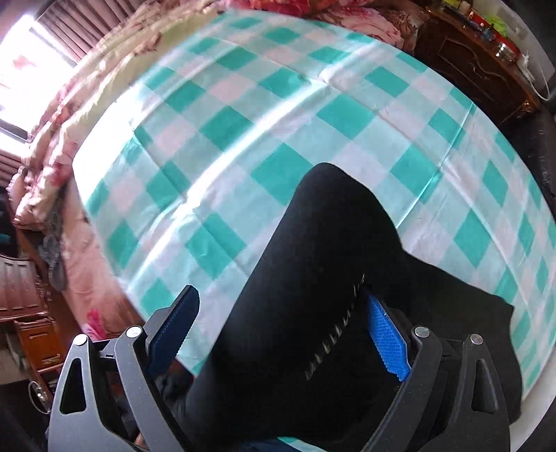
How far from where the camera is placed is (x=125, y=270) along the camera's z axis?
24.9 cm

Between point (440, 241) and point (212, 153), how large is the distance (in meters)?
0.31

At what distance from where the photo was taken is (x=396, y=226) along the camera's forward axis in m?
0.21

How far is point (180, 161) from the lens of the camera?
0.875 feet

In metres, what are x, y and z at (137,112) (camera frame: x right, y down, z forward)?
(-0.277, -0.233, 0.299)

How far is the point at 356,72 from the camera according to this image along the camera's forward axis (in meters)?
0.25

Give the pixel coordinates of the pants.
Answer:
[319, 278]

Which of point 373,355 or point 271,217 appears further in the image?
point 271,217

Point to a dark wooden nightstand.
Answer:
(479, 59)

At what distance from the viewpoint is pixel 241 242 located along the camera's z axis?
237 mm

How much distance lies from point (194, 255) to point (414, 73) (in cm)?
45.2

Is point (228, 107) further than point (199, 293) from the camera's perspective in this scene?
Yes

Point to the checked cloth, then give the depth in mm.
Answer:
(260, 104), 266 mm

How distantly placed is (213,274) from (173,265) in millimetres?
58

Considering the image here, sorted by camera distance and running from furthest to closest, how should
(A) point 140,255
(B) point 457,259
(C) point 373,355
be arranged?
(A) point 140,255 > (B) point 457,259 > (C) point 373,355

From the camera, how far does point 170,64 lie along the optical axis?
1.018ft

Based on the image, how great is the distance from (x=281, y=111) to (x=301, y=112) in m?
0.03

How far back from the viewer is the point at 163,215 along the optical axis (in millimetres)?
254

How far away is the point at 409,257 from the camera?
193 millimetres

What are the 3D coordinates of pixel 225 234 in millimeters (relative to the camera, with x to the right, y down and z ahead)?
(-63, 3, 241)
